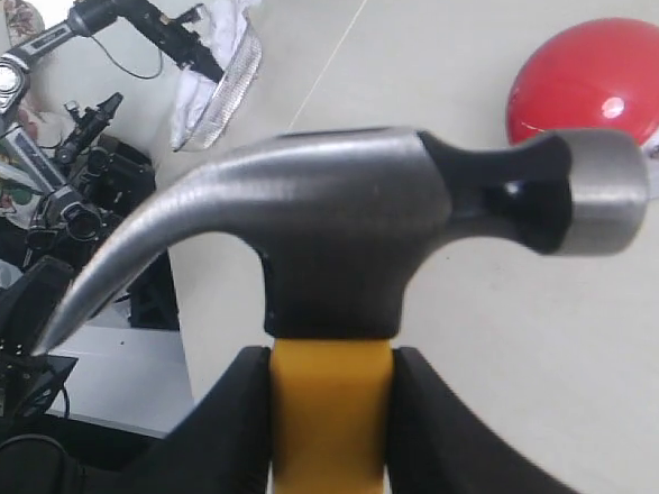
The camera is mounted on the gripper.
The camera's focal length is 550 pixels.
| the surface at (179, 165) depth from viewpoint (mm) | 1335 |
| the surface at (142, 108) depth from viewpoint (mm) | 1880 |
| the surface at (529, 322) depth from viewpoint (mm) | 320 |
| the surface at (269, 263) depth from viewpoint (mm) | 100 |
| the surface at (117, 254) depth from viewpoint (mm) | 103 |
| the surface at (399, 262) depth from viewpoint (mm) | 97 |
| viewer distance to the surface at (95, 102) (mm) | 1804 |
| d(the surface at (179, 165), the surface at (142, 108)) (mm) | 670 |
